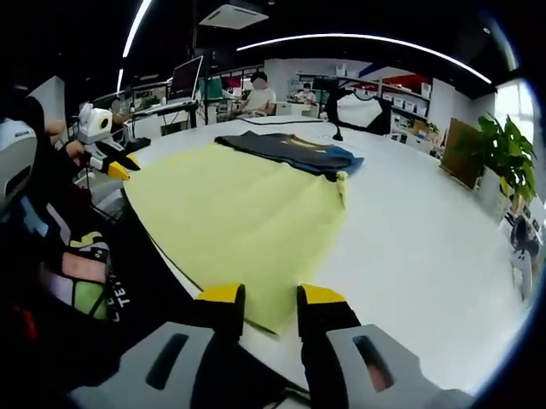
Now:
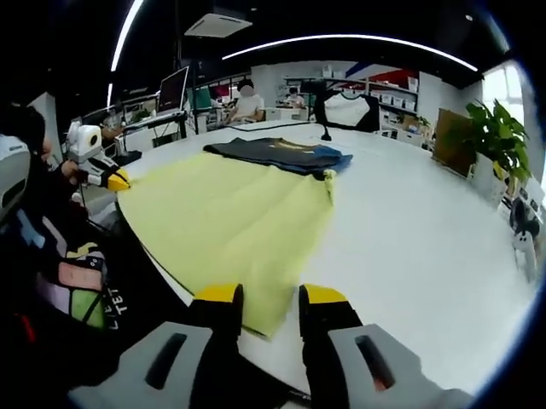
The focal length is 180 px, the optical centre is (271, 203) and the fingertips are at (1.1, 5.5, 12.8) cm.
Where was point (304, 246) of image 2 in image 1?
[316, 248]
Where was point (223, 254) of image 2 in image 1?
[233, 250]
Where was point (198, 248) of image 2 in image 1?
[208, 242]
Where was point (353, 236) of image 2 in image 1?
[362, 240]
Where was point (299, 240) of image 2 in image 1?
[311, 241]
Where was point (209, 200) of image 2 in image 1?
[220, 194]
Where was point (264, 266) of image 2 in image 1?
[275, 265]
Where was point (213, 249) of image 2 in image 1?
[224, 244]
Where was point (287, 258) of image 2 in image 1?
[298, 258]
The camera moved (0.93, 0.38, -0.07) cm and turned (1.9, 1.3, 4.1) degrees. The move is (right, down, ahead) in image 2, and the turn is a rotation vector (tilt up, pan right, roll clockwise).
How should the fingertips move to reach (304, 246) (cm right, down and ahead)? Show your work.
In image 1: (316, 248)
Lens distortion: too large to triangulate
Estimated depth ≈ 15.7 cm
Right of the camera ≈ 3.0 cm
Down from the camera ≈ 3.9 cm
From the fingertips = (right, down, depth) − fingertips = (3.0, 3.9, 15.7) − (1.1, 5.5, 12.8) = (1.9, -1.6, 2.9) cm
Between the fingers? no
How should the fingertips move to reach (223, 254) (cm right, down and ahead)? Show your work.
In image 1: (233, 250)
Lens distortion: too large to triangulate
Estimated depth ≈ 14.8 cm
Right of the camera ≈ -4.1 cm
Down from the camera ≈ 4.4 cm
From the fingertips = (right, down, depth) − fingertips = (-4.1, 4.4, 14.8) − (1.1, 5.5, 12.8) = (-5.2, -1.1, 2.0) cm
Between the fingers? no
